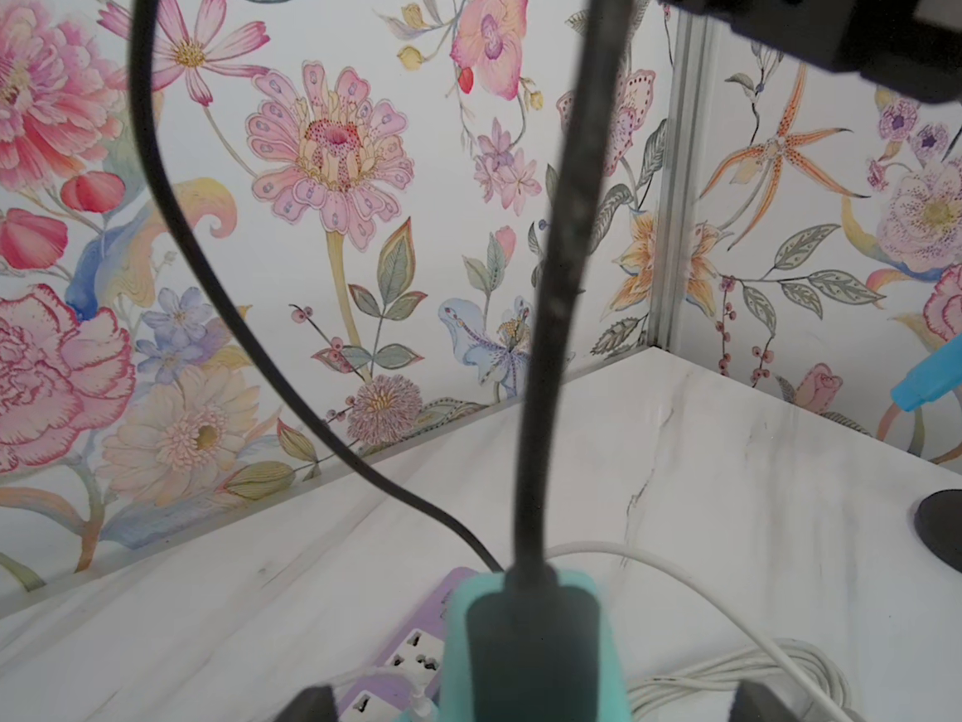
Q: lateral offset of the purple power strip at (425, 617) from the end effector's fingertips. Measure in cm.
I'd say 8.2 centimetres left.

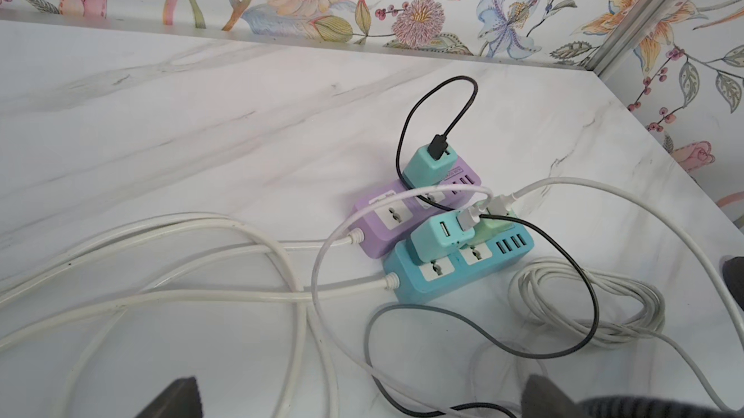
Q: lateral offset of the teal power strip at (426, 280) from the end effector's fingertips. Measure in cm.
I'd say 5.4 centimetres right.

